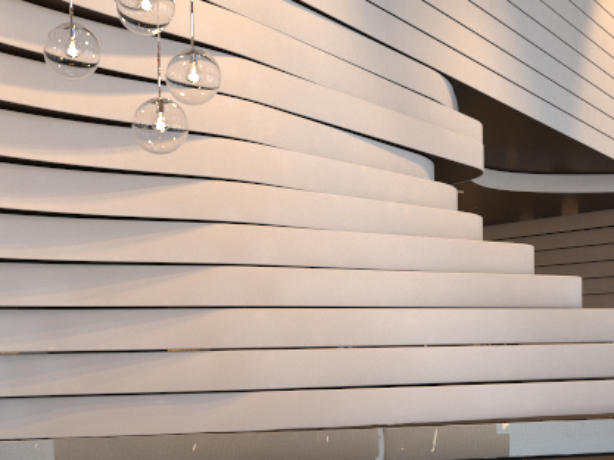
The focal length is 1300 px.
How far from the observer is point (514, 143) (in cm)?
1076

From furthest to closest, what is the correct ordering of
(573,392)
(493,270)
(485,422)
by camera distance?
(493,270)
(573,392)
(485,422)

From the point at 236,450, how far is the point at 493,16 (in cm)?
439

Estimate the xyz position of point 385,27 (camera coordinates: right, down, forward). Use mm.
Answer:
(416, -1072, 7146)

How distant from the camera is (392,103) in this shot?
23.6 feet

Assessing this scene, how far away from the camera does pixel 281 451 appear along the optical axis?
5530mm

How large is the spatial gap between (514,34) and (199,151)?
14.1 ft

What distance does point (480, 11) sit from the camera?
8.59 meters

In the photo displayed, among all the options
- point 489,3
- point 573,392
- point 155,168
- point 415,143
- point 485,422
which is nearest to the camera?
point 155,168

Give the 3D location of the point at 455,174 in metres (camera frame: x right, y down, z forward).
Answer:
(0.95, -0.34, 8.42)

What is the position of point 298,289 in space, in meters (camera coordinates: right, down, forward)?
(-0.04, 0.27, 5.76)

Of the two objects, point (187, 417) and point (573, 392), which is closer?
point (187, 417)

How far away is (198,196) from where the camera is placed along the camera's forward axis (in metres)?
5.48

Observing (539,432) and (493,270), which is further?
(493,270)

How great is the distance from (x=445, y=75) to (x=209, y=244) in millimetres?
2990

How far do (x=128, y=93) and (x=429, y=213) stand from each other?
2103mm

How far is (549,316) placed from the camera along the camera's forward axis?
6518 mm

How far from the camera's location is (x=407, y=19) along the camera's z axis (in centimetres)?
744

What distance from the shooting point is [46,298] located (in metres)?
5.17

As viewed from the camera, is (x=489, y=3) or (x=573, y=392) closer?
(x=573, y=392)

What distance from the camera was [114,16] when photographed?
16.5 ft

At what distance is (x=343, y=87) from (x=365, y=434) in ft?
6.17

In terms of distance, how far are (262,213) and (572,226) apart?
9.66 m
